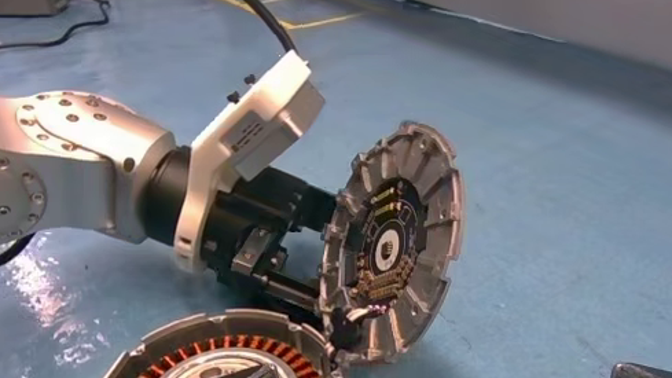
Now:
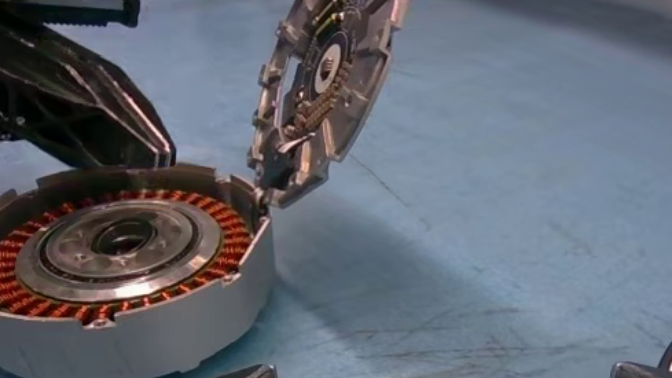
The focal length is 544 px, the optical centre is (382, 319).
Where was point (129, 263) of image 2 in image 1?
out of view
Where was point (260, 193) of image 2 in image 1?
[331, 348]
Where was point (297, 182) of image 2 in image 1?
[368, 357]
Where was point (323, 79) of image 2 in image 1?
[384, 258]
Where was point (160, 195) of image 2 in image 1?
[241, 342]
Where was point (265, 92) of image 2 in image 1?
[327, 247]
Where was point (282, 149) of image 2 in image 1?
[349, 315]
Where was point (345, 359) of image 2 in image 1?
out of view
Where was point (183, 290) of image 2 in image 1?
out of view
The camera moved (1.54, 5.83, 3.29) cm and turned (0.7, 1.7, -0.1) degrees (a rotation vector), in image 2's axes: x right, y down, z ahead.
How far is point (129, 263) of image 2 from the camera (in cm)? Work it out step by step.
In image 1: out of view, so can't triangulate
Depth by eye ~ 16.4 cm
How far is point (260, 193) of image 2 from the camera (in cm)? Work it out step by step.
In image 1: (331, 348)
Lens distortion: small
Without the rotation = (331, 348) rotated by (-0.7, -1.7, 0.1) degrees = (315, 355)
Shift in y = 355 - 193 = 162 px
Pixels from centre = 355 - 319 = 36 px
Depth = (focal length * move down - pixels from centre * move ahead) / shift = (544 * 5.83 - 36 * 3.29) / 162 = (3171.52 - 118.44) / 162 = 3053.08 / 162 = 18.8 cm
